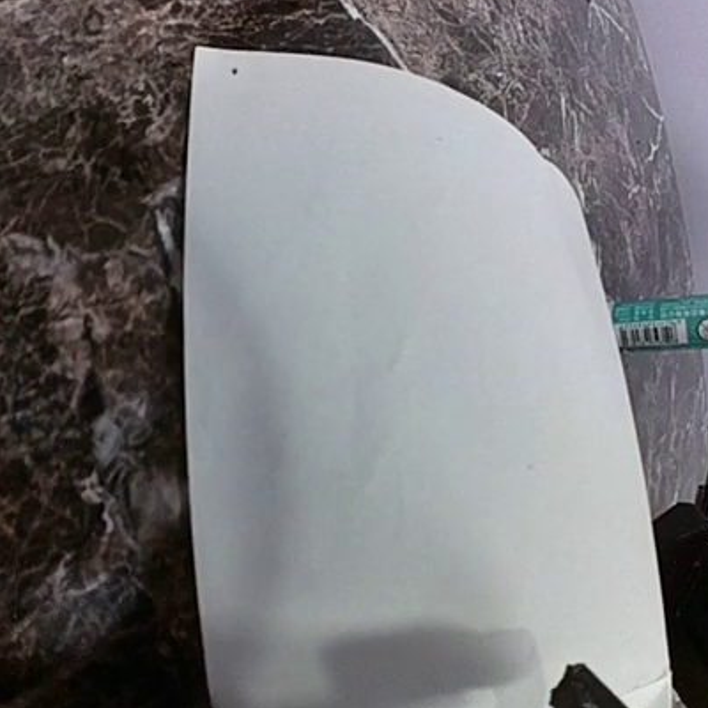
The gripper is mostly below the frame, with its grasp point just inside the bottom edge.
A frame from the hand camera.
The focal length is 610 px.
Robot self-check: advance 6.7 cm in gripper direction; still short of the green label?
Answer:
yes
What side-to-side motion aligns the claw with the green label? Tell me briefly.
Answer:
About 12.3 cm to the right, I think.
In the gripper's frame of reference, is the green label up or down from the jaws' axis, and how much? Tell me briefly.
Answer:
Moving 1.5 cm up aligns it.
